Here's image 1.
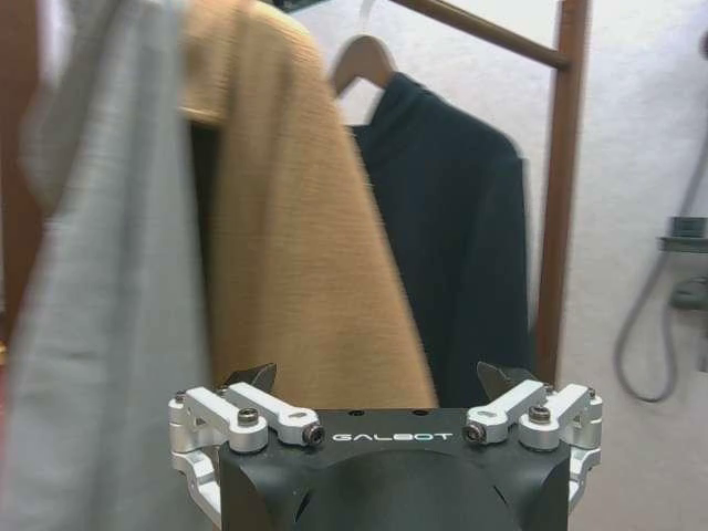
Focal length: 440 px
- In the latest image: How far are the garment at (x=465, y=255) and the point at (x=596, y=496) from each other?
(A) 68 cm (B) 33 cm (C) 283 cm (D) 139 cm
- D
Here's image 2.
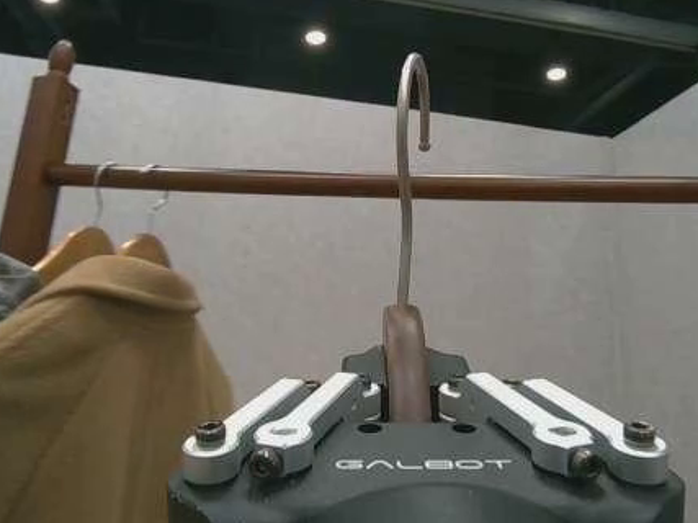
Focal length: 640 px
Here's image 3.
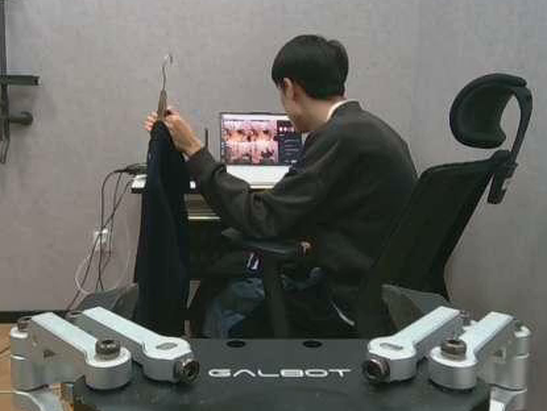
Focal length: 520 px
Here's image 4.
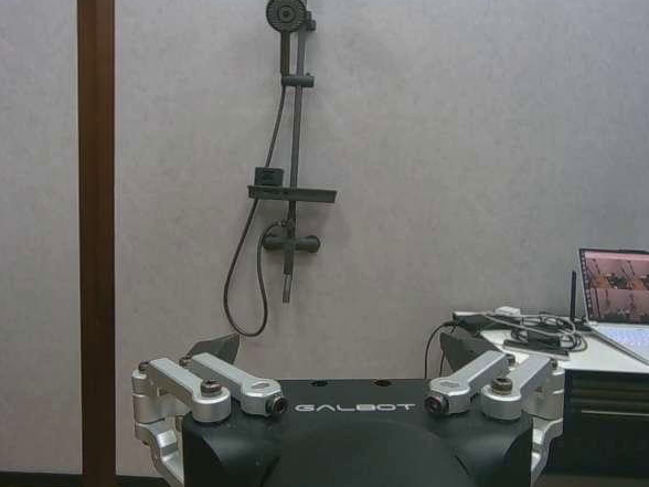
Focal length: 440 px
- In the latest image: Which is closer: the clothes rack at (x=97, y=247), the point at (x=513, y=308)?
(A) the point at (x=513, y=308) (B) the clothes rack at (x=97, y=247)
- B
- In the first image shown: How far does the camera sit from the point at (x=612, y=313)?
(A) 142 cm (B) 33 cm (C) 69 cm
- A
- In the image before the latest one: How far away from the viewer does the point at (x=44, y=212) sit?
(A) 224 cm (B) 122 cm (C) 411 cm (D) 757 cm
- A
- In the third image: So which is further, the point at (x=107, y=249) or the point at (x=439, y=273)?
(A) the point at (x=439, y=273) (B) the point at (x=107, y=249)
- B
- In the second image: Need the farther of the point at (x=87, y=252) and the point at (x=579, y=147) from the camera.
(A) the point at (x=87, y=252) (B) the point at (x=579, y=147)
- B
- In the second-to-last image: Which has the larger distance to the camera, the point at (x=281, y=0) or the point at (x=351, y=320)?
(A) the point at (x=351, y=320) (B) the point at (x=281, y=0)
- B
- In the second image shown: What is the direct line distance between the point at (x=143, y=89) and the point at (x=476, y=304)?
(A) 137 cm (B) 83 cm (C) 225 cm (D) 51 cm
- A
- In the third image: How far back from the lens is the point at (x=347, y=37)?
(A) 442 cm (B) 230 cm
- B
